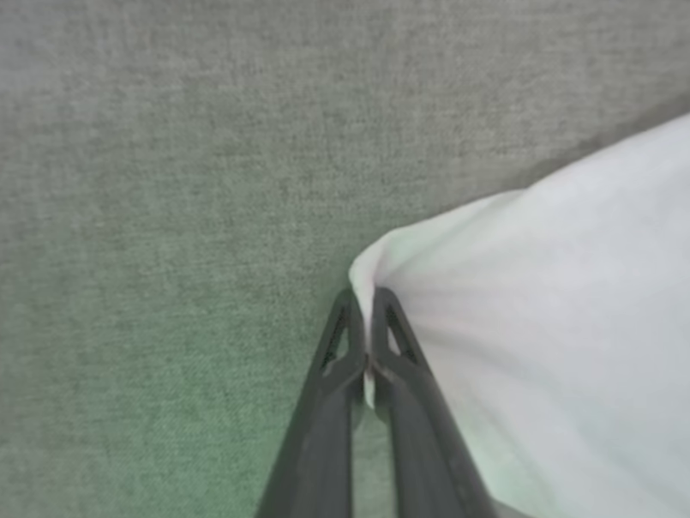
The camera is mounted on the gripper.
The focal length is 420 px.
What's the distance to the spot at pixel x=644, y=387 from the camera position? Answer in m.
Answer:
Roughly 0.111 metres
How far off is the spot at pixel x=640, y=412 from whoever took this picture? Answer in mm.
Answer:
Roughly 112 millimetres
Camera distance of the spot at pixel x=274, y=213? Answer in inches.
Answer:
Roughly 3.9 inches
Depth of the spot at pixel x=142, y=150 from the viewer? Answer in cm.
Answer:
Roughly 9.9 centimetres
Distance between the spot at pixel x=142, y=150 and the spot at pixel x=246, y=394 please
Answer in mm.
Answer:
Roughly 63 millimetres
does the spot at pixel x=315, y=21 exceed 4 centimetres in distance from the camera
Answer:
Yes
